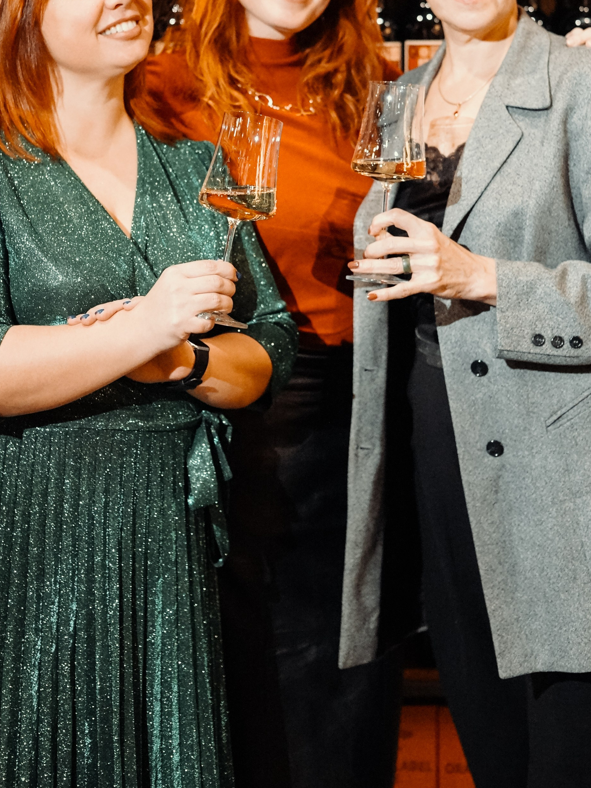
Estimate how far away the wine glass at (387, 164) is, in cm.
202.0
